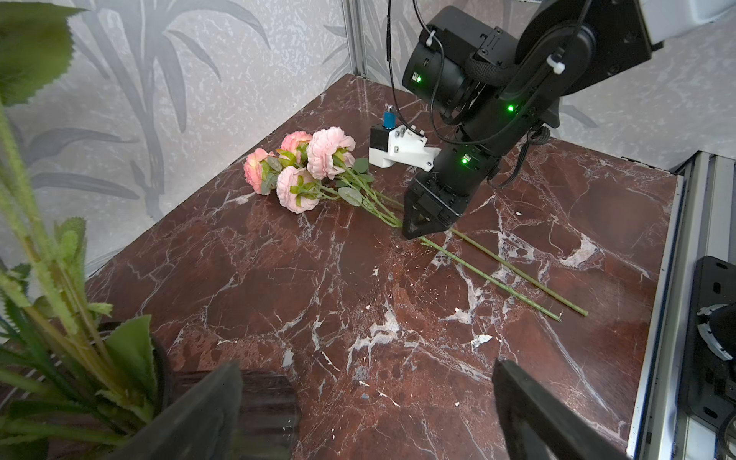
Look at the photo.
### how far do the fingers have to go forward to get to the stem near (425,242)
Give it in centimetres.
27.6 centimetres

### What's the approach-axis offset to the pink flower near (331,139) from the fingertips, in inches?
13.0 inches

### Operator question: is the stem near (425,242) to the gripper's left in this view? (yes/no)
no

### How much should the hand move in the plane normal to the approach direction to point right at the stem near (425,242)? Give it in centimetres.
8.9 centimetres to the right, 10.5 centimetres down

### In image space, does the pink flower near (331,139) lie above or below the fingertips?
above

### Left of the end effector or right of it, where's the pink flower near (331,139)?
left

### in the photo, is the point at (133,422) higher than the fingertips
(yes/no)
no

